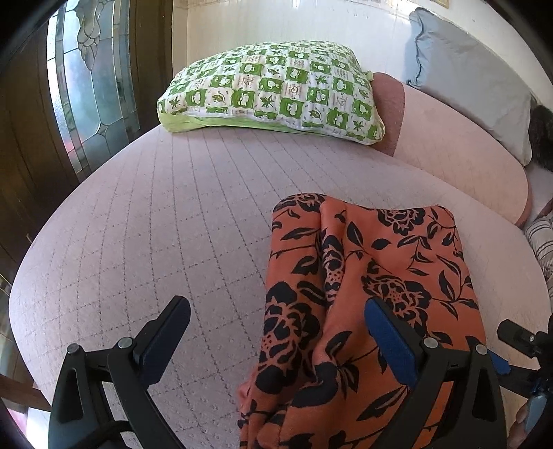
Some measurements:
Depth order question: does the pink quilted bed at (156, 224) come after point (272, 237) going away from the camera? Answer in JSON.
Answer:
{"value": true}
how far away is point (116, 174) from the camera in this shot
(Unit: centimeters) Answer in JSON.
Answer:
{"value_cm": 29.8}
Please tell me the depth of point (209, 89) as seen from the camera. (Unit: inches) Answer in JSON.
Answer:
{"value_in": 12.6}
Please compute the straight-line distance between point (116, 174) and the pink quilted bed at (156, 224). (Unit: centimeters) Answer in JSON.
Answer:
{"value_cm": 19.0}
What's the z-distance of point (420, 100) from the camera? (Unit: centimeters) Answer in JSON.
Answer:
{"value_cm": 40.2}
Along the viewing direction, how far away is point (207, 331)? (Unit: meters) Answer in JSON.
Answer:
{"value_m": 0.160}
